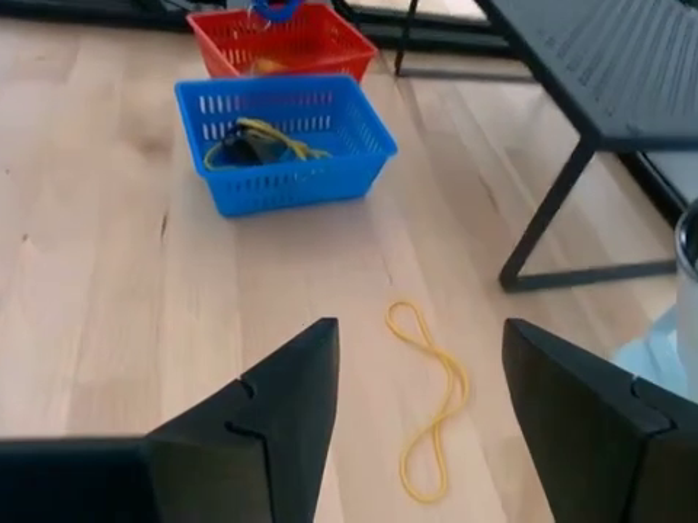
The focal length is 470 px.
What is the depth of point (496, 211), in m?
0.444
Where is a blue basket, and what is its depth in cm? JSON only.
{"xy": [316, 108], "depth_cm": 43.6}
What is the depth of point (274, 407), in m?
0.065
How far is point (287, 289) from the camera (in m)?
0.341
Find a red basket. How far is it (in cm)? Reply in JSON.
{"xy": [313, 44], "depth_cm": 53.4}
